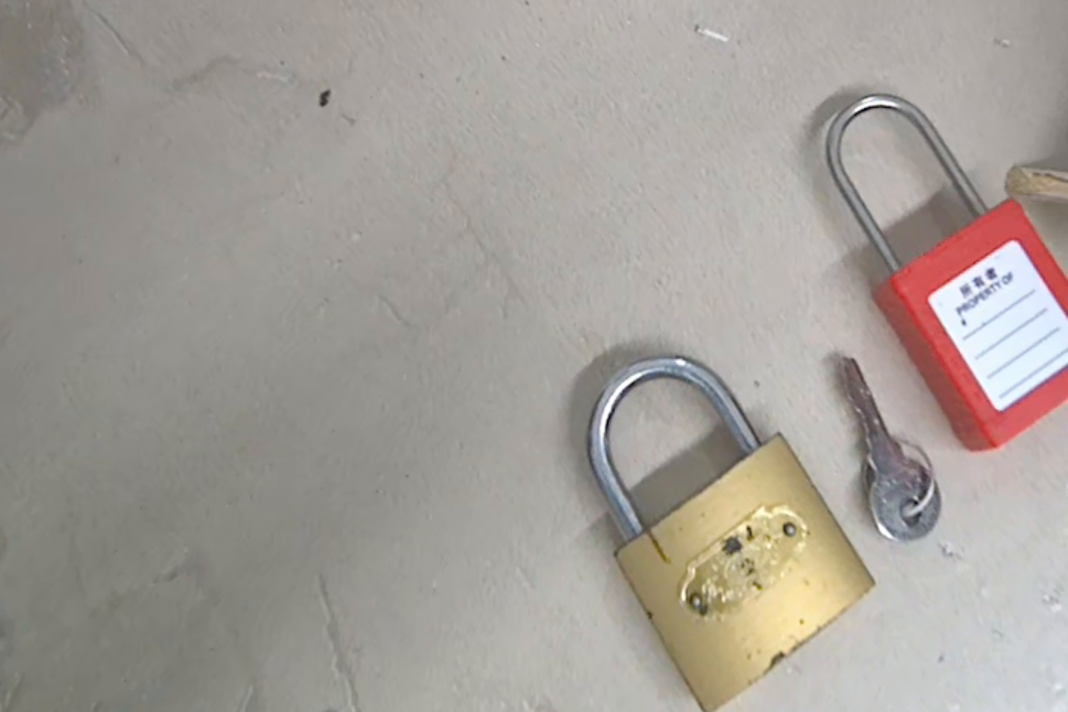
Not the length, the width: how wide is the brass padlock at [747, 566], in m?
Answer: Roughly 0.047 metres.
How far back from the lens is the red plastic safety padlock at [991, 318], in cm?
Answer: It's 24.5 centimetres away.
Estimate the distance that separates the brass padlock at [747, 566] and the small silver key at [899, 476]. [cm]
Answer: About 4.6 centimetres apart.
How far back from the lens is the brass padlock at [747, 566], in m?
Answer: Depth: 0.232 metres.
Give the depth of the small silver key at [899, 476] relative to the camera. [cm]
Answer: Looks like 25.2 centimetres.
